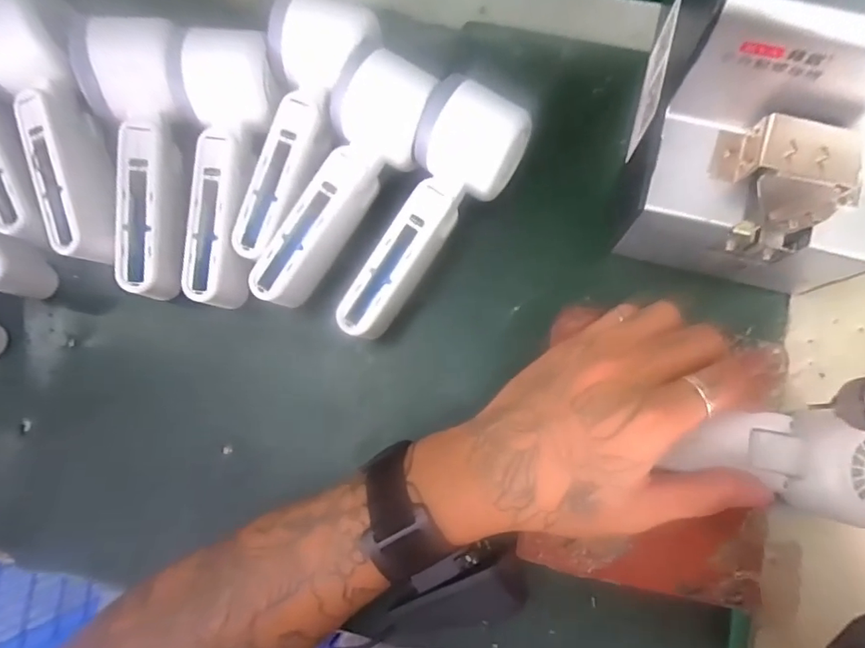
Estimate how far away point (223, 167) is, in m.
0.281
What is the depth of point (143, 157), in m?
0.280
